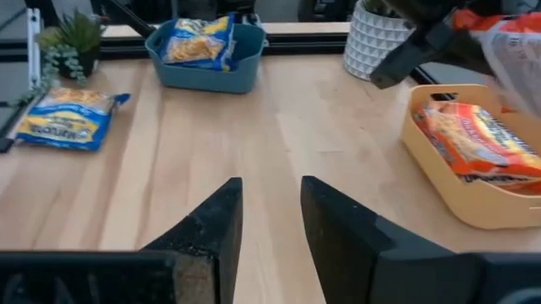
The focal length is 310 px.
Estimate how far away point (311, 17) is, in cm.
282.6
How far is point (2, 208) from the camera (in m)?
0.355
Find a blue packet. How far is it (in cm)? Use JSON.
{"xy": [197, 48], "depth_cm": 50.4}
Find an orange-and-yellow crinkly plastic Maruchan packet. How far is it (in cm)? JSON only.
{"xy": [483, 152], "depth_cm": 34.4}
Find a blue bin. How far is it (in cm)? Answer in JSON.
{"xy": [234, 82], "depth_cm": 52.3}
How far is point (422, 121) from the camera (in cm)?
40.6
